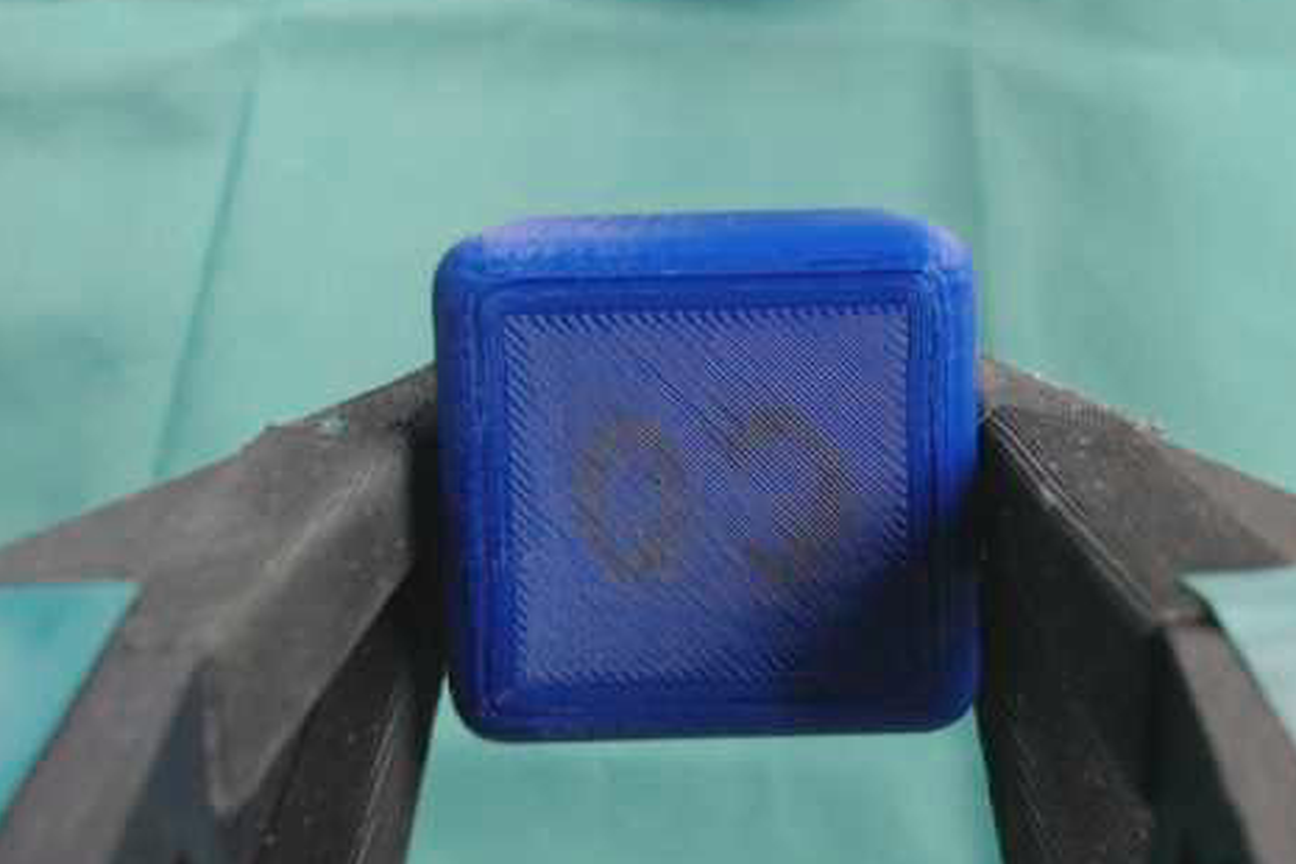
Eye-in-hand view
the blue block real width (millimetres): 43
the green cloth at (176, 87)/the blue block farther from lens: green cloth
